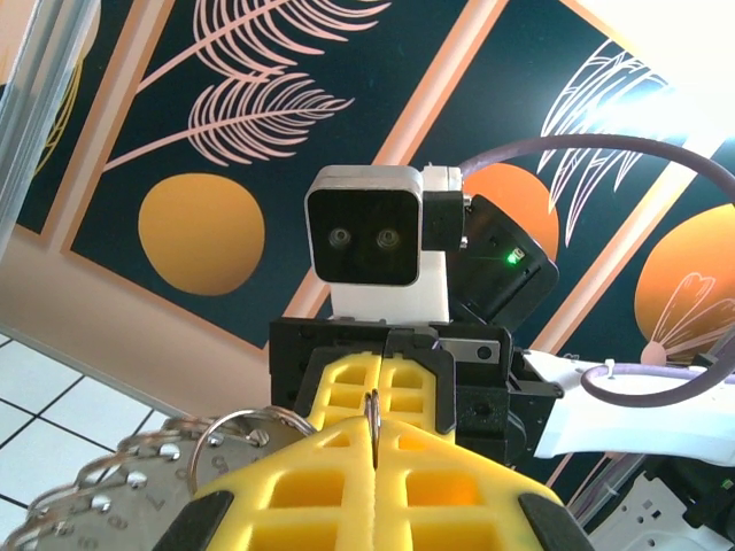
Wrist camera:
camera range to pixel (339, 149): 61 cm
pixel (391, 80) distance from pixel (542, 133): 21 cm
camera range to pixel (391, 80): 58 cm
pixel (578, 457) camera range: 75 cm
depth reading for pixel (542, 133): 60 cm
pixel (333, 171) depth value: 18 cm
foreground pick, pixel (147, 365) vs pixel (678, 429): pixel (678, 429)
